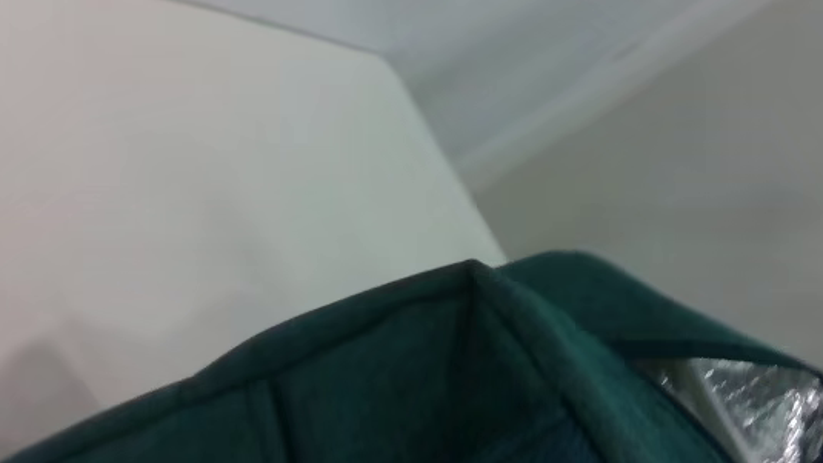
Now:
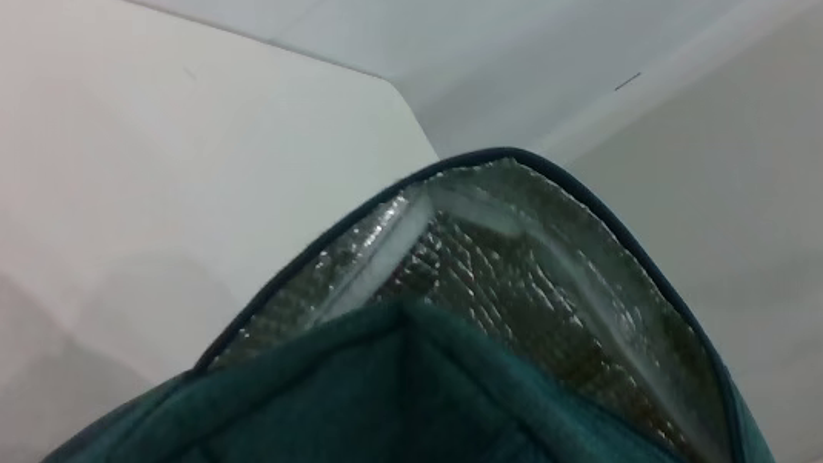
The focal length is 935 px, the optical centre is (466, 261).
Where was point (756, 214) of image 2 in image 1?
[758, 185]
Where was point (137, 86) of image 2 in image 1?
[124, 71]
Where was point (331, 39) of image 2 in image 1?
[324, 15]
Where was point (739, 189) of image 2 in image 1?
[742, 160]
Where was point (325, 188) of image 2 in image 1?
[316, 168]
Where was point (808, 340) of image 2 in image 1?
[808, 312]
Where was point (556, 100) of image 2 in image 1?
[557, 71]
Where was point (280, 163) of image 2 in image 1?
[271, 145]
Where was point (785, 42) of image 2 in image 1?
[791, 11]
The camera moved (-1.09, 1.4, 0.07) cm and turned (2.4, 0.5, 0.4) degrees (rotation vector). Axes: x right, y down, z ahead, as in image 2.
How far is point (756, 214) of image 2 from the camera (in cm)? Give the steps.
Match in image 1: (758, 185)
Lens distortion: small
Corrected for the turn = (758, 185) rotated by (-2.4, -0.5, -0.4) degrees = (748, 222)
Parallax in x = 748 - 756 = -8 px, too small to triangulate
Depth ~ 141.3 cm
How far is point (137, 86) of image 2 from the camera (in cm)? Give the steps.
Match in image 1: (124, 71)
Lens distortion: small
Corrected for the turn = (124, 71) rotated by (-2.4, -0.5, -0.4) degrees = (116, 113)
Parallax in y = 113 - 86 = 27 px
Pixels from centre = 113 - 261 = -148 px
Depth = (focal length * move down - pixels from centre * move ahead) / parallax = (935 * 1.4 - (-148) * 0.07) / 27 = (1309 - (-10.36)) / 27 = 1319.36 / 27 = 48.9 cm
